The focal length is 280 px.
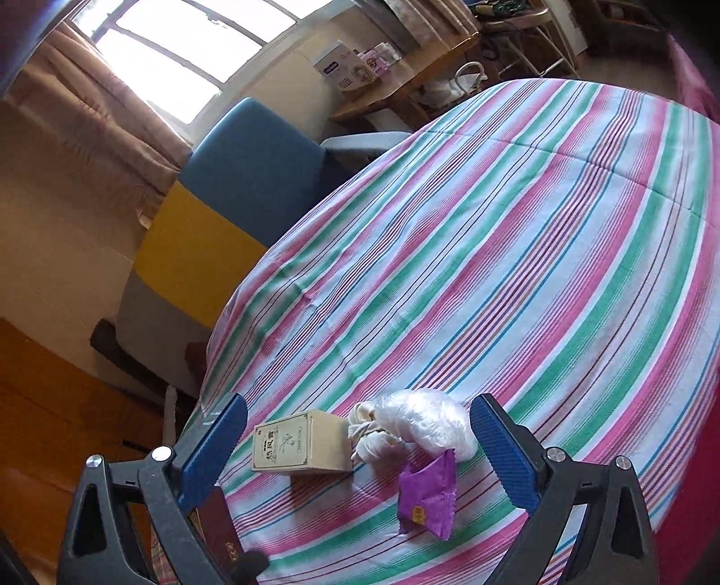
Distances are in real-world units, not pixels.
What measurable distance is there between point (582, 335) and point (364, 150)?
1.928 feet

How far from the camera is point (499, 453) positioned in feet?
0.260

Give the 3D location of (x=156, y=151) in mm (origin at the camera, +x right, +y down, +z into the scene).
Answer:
(-726, -590, 672)

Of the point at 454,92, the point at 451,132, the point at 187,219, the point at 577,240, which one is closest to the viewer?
the point at 577,240

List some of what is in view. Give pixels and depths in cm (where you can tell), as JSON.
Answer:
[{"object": "wooden side table", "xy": [405, 76]}, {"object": "striped sheet", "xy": [517, 251], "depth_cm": 20.2}, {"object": "curtained window", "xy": [179, 54]}]

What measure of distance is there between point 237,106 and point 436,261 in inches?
34.87

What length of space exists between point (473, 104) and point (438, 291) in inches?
14.43

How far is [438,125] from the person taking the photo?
370 mm

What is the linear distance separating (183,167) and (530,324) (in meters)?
1.042

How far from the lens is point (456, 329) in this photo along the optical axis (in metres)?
0.215

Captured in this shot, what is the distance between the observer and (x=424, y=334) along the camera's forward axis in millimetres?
236

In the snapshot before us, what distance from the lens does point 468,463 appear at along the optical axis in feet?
0.514

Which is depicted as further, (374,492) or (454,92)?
(454,92)

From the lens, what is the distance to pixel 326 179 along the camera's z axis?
2.647 feet

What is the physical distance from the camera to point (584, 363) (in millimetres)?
131

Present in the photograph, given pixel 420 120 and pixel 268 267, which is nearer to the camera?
pixel 268 267

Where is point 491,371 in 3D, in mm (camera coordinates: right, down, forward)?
(95, 41, 179)

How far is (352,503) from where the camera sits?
0.199 meters
